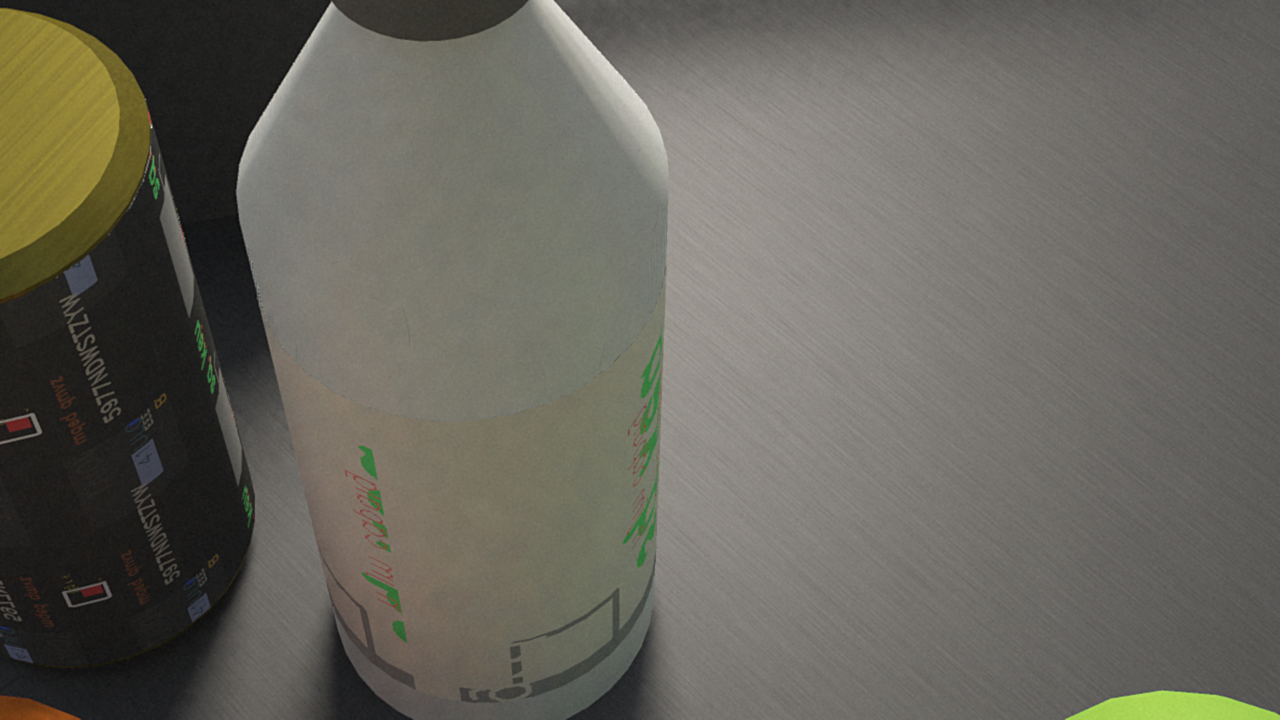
[INFO] distance camera to the surface at x=325, y=270: 27.5 centimetres
[INFO] measured depth of the surface at x=8, y=683: 38.5 centimetres
[INFO] the surface at x=1188, y=127 camera range: 47.6 centimetres
[INFO] estimated depth of the surface at x=138, y=561: 36.1 centimetres
[INFO] nearer to lens (the surface at x=351, y=393 / the surface at x=975, y=485): The surface at x=351, y=393
